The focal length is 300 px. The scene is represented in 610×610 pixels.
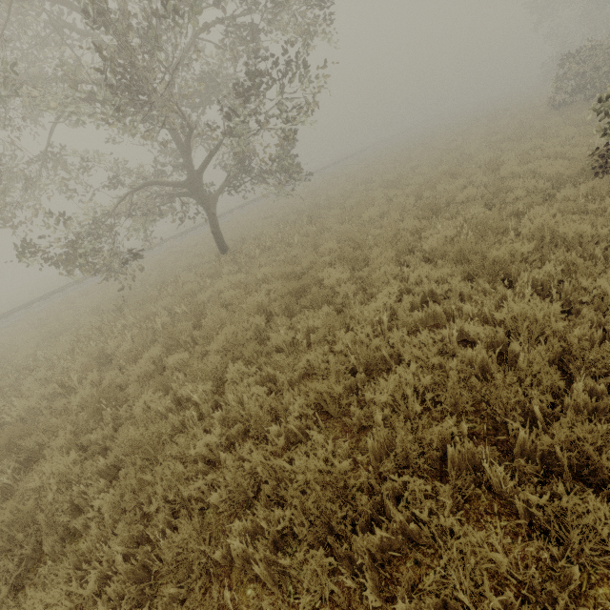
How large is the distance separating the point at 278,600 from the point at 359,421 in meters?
1.84

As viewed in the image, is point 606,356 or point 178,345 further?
point 178,345

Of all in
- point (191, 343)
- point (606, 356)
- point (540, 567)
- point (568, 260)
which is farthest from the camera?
point (191, 343)

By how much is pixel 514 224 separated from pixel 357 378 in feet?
16.5

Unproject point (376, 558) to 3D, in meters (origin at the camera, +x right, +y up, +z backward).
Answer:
(0.59, -2.11, -2.54)

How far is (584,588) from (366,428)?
2.06 metres

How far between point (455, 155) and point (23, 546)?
1939 cm

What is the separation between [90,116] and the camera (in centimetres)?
859

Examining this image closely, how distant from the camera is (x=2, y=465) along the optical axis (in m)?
5.15

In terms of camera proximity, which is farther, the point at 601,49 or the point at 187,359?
the point at 601,49

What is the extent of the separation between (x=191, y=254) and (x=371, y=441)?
643 inches

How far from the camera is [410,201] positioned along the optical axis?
10633 millimetres

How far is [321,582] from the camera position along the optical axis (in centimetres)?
245

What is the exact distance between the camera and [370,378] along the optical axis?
14.6 feet

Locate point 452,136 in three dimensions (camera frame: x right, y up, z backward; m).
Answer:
(10.76, 12.29, -22.28)

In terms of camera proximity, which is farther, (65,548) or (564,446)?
(65,548)

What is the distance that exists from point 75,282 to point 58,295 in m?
1.59

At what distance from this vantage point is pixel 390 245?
729cm

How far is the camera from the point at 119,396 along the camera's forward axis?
20.0 feet

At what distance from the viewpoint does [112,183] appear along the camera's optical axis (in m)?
12.8

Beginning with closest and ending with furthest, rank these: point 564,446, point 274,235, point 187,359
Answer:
point 564,446 → point 187,359 → point 274,235

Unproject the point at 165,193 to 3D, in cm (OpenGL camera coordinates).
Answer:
(-622, 494, -1358)

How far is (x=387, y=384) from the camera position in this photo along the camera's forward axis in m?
3.49
